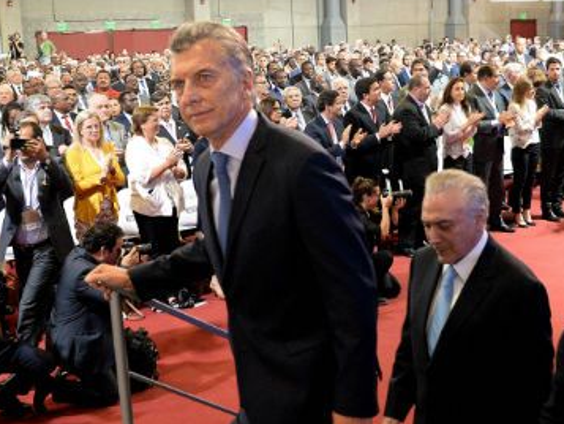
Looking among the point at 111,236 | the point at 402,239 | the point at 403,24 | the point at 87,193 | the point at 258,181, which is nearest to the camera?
the point at 258,181

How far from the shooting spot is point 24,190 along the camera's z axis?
654 centimetres

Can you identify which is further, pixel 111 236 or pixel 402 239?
pixel 402 239

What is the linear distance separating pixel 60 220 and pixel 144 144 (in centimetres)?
128

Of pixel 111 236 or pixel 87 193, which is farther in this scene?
pixel 87 193

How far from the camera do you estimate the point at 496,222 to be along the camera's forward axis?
33.2 ft

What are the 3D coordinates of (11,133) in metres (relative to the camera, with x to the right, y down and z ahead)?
(-2.05, -0.59, 7.35)

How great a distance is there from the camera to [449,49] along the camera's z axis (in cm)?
2422

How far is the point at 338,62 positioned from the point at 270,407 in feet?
55.5

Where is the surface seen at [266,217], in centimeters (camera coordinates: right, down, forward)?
(-4, 1, 231)

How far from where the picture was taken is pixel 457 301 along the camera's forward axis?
283 centimetres

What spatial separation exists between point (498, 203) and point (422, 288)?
24.1 feet

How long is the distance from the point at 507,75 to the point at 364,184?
6.43 m

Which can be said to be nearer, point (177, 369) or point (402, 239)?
point (177, 369)

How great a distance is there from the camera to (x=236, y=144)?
7.82 feet

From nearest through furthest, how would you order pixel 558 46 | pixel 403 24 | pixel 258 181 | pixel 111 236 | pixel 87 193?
1. pixel 258 181
2. pixel 111 236
3. pixel 87 193
4. pixel 558 46
5. pixel 403 24

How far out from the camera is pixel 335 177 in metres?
2.33

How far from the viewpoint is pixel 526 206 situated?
1039 centimetres

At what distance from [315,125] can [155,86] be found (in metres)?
8.57

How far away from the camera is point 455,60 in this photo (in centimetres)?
2134

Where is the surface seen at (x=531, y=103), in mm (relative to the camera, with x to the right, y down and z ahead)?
(2630, -1136, 10012)

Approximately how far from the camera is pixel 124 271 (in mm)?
2818

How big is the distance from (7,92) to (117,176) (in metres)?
4.34
